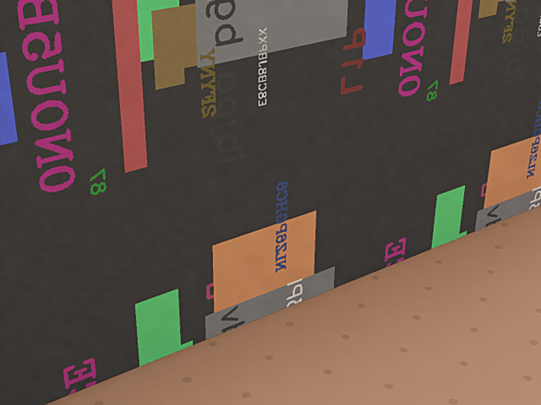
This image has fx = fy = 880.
The range from the camera to the surface at column 34, row 198 is 23.0 cm.
Between the surface at column 441, row 229 and the surface at column 291, row 154, the one that lies farther from the camera is the surface at column 441, row 229.
Checking the surface at column 150, row 225 against the surface at column 458, row 212, the farther from the camera turns out to be the surface at column 458, row 212.
In the real scene, the surface at column 31, row 391 and the surface at column 291, row 154 are separated by 10.6 cm, point to point.
From the look of it, the surface at column 190, row 195 is 26.0 cm from the camera.
